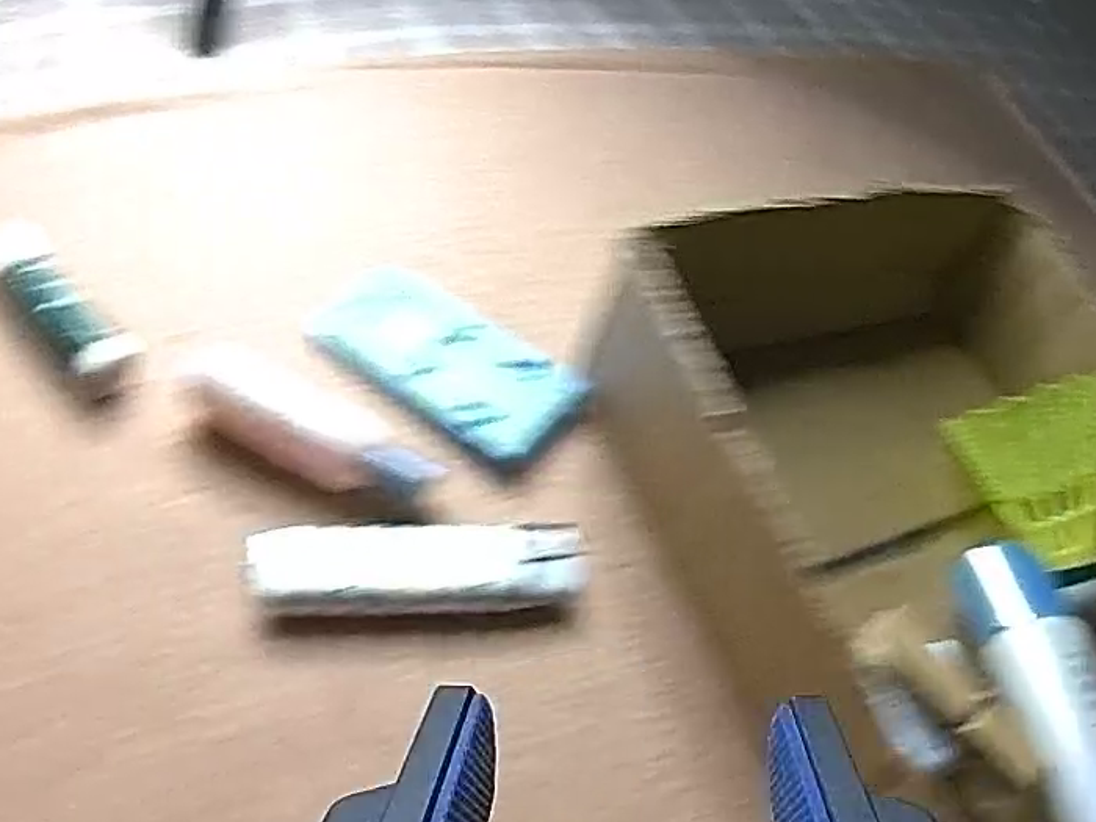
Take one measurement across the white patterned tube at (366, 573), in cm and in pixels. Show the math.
True span ≈ 8.7 cm
Opposite edges: (243, 575), (586, 570)
Apparent span = √((586 - 243)² + (575 - 570)²) = 343 px
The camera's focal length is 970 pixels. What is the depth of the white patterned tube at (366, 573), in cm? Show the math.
Distance from the camera = focal length · true span / apparent span = 970 · 8.7 / 343 = 24.6 cm
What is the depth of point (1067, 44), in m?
0.615
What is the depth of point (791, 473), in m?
0.293
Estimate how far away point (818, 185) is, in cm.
39.4
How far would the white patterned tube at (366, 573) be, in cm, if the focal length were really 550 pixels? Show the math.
Distance from the camera = focal length · true span / apparent span = 550 · 8.7 / 343 = 14.0 cm
